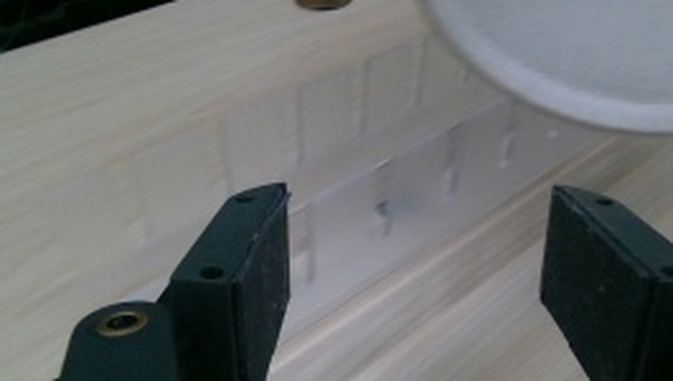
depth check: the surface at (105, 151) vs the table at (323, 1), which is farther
The farther one is the table at (323, 1).
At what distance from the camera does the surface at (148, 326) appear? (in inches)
About 2.9in.
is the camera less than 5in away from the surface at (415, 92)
No
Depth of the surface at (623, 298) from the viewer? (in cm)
I'd estimate 7.9cm.
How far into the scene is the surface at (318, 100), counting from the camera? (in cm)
I'd estimate 27.9cm.
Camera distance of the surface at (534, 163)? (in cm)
29.1cm.
